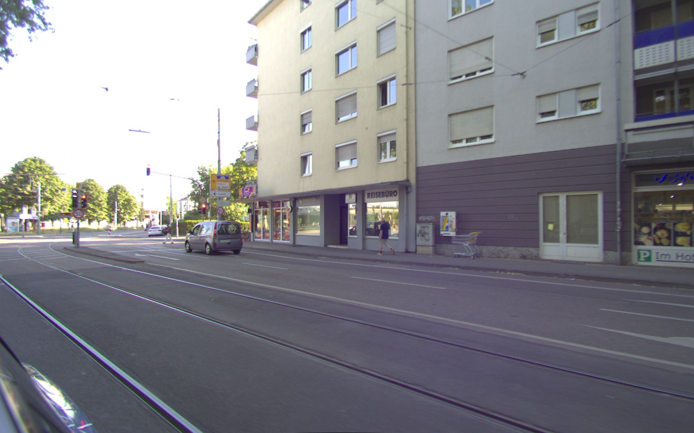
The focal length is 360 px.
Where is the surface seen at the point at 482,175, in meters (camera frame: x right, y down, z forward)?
(5.73, -1.57, 14.67)

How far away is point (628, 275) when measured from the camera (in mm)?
10810

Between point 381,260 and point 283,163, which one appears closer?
point 381,260

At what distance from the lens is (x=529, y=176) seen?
1352 centimetres

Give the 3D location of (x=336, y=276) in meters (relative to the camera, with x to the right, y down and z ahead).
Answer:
(-0.17, 2.00, 12.10)

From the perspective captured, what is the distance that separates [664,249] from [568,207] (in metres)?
2.85

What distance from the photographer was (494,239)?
46.9 ft

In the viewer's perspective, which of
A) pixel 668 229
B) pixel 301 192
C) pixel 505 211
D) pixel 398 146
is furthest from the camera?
pixel 301 192

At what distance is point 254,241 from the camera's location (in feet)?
96.1

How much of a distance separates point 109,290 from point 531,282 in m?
11.7

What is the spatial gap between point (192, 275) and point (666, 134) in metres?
15.6

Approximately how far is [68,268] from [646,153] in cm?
2068

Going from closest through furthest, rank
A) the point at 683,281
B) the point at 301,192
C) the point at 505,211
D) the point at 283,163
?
the point at 683,281
the point at 505,211
the point at 301,192
the point at 283,163

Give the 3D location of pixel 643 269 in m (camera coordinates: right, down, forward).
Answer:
(9.55, 1.66, 11.39)

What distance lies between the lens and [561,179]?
12.9 meters

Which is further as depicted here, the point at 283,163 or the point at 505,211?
the point at 283,163

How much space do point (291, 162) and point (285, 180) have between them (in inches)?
55.2

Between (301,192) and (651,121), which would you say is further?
(301,192)

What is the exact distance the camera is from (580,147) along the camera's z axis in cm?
1248

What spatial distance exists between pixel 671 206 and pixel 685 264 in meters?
18.7

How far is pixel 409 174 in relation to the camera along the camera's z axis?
16.9 m

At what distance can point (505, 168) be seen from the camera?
1411cm

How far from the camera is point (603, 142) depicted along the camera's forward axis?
12.1 m
